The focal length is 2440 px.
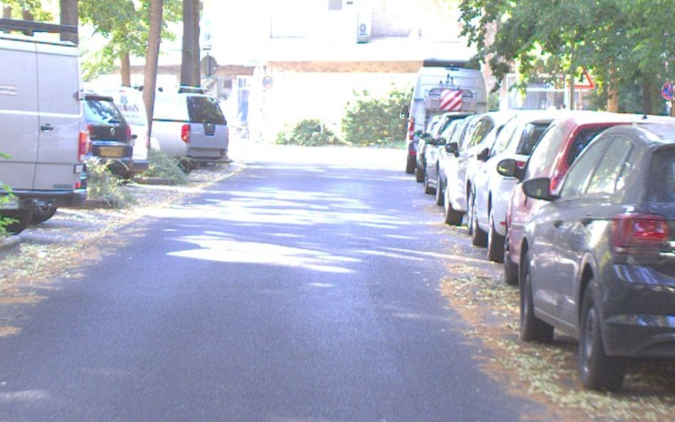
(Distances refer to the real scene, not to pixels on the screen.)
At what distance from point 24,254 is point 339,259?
3.01 m

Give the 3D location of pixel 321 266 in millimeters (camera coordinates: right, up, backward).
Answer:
(-141, -502, -22319)

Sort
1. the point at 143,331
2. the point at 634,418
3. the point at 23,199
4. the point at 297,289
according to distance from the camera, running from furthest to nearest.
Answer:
the point at 23,199
the point at 297,289
the point at 143,331
the point at 634,418

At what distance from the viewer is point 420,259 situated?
2353cm

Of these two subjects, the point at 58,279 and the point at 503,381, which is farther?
the point at 58,279

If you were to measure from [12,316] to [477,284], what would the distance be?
503cm

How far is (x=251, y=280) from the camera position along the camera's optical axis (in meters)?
20.6

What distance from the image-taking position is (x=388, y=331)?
53.1 feet

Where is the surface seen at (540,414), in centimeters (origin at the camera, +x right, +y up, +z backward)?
(100, -99, -1211)

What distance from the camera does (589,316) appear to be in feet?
44.4

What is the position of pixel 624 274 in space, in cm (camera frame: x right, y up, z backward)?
(149, -32, -1285)

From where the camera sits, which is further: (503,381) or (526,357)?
(526,357)

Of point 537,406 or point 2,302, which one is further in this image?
point 2,302

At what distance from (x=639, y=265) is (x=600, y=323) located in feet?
2.24

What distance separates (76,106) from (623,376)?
44.4ft

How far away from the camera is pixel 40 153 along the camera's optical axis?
25074mm

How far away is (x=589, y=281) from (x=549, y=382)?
0.61 meters

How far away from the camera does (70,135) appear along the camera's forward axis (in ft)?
84.0

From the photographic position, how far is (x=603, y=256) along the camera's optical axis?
42.7 feet

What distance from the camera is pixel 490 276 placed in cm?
2137

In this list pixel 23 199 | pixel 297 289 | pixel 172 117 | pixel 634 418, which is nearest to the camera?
pixel 634 418

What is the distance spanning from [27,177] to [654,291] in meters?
13.3

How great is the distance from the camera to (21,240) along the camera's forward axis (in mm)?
22888
